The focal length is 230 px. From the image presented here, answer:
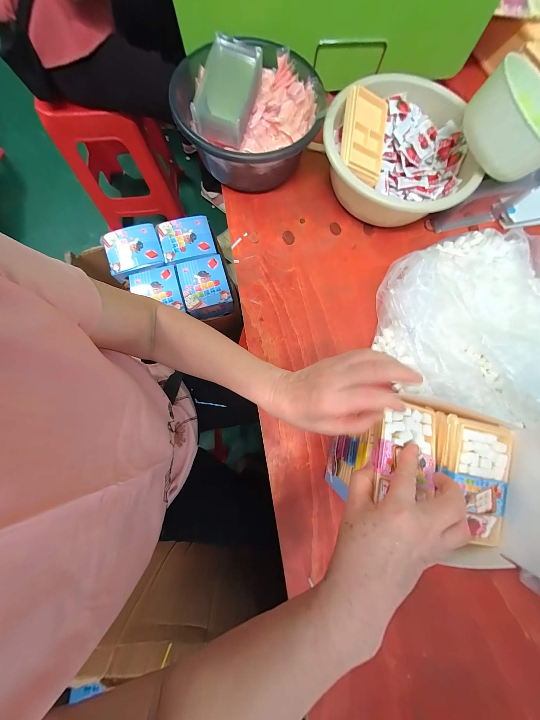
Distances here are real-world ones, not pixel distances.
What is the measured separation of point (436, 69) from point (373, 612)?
0.963 m

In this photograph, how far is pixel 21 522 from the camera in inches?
5.57

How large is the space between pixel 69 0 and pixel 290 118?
0.664 m

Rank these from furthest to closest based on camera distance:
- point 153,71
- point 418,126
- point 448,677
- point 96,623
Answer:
point 153,71 > point 418,126 > point 448,677 > point 96,623

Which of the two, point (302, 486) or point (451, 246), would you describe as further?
point (451, 246)

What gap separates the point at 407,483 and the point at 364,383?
11.4cm

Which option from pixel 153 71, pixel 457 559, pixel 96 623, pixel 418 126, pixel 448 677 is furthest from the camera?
pixel 153 71

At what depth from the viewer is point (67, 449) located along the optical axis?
182 mm

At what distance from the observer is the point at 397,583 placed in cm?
19.0

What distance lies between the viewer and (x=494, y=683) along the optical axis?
337 millimetres

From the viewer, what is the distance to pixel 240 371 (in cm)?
28.7

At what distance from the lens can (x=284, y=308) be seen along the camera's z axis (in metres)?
0.435

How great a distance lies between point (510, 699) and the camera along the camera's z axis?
13.14 inches

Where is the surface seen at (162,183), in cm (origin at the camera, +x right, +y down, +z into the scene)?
(-46.0, -75.5, 97.6)

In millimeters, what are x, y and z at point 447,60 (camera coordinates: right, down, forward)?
(387, -655, 498)

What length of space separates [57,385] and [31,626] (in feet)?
0.536

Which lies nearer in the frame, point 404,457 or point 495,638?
point 404,457

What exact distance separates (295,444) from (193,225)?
2.434 ft

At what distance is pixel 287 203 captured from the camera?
47.1 cm

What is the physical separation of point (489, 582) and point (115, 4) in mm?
1605

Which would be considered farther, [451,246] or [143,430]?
[451,246]

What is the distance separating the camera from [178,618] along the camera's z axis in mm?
424

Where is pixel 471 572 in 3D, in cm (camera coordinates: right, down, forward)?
(32.8, 34.7, 37.2)
